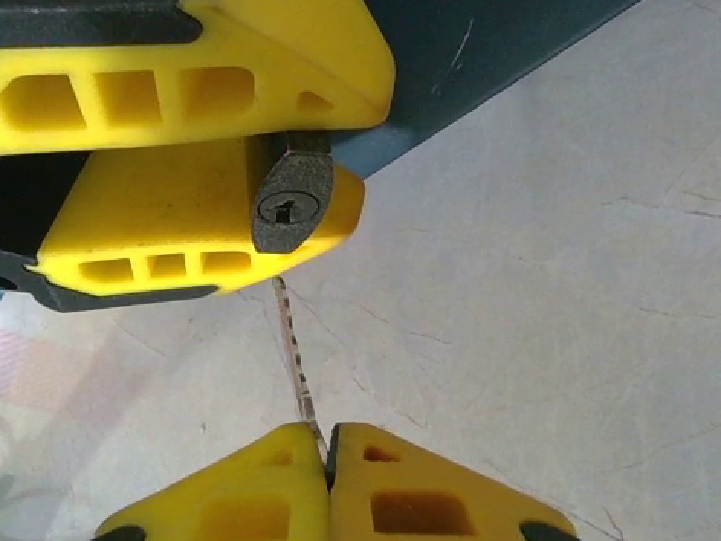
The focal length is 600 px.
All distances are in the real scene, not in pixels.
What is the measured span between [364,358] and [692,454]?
10.4 centimetres

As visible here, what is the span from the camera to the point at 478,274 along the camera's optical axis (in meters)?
0.193

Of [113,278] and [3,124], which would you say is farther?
[113,278]

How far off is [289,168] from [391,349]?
0.120 m

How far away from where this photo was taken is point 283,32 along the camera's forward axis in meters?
0.079

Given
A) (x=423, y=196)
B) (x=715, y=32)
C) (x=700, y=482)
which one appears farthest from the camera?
(x=423, y=196)

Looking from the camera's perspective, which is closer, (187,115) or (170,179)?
(187,115)

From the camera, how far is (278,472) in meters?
0.075

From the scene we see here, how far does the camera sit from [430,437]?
18.4 centimetres

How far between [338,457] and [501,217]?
0.433ft

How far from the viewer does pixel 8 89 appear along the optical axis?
2.94 inches

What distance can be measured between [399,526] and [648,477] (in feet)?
0.299

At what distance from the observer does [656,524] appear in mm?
138

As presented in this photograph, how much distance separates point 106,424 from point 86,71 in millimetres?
289

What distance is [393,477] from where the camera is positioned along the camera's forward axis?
75 mm

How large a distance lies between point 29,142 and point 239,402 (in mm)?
184

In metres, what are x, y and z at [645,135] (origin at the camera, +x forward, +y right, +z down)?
(0.172, 0.080, -0.038)

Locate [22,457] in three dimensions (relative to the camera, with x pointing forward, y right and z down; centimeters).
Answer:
(38.0, -21.9, 12.2)

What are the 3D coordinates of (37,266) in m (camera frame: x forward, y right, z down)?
(0.110, -0.062, -0.001)

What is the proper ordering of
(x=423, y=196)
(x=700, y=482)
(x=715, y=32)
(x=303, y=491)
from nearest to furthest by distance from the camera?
(x=303, y=491) → (x=700, y=482) → (x=715, y=32) → (x=423, y=196)

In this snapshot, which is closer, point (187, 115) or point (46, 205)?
point (187, 115)

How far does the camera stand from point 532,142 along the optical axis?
197 mm

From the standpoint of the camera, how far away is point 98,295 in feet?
0.403
